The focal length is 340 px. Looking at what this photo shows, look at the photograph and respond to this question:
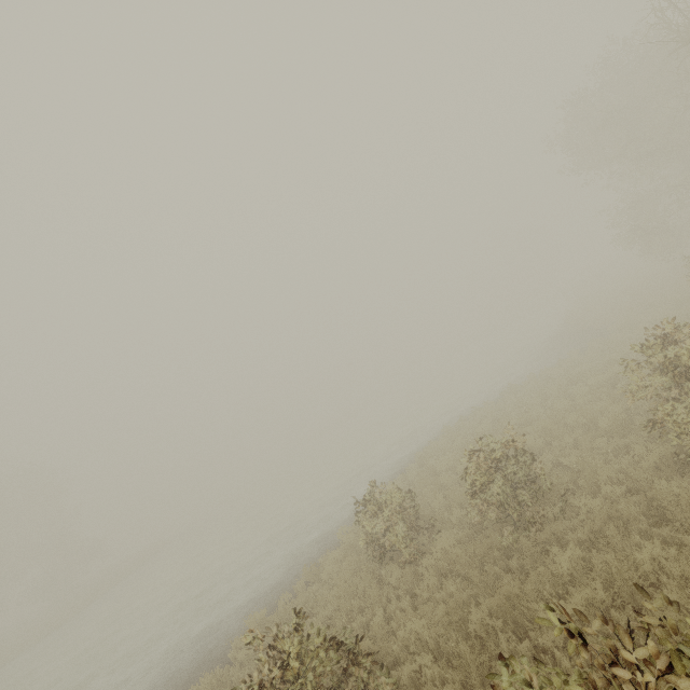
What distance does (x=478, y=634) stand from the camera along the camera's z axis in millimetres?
5496

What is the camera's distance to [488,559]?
7.11 meters

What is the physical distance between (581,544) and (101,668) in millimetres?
20107

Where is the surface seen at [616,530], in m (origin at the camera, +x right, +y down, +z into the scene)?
(4.48, 3.07, 5.70)

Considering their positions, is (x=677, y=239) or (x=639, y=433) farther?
(x=677, y=239)

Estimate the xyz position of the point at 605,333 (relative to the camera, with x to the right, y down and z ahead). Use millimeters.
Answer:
(15353, -668, 20344)

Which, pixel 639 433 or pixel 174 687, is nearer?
pixel 639 433

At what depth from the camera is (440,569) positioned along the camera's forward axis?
777cm

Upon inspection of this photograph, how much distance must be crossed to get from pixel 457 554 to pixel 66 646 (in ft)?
96.3

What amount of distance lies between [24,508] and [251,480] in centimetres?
2930

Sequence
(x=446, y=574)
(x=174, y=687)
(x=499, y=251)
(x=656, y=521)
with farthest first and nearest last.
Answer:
(x=499, y=251), (x=174, y=687), (x=446, y=574), (x=656, y=521)

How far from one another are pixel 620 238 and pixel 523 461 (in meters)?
27.7

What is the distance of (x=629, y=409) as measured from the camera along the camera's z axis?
10.1 metres

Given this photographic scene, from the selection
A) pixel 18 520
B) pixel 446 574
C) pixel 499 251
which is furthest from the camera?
pixel 499 251

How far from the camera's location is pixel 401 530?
27.7ft

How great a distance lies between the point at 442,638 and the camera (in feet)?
18.7

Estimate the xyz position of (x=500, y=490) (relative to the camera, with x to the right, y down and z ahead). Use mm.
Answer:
(3258, 3032, 7215)

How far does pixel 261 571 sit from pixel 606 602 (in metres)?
14.1

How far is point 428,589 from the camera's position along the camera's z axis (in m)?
7.03

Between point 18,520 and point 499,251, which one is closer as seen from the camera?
point 18,520
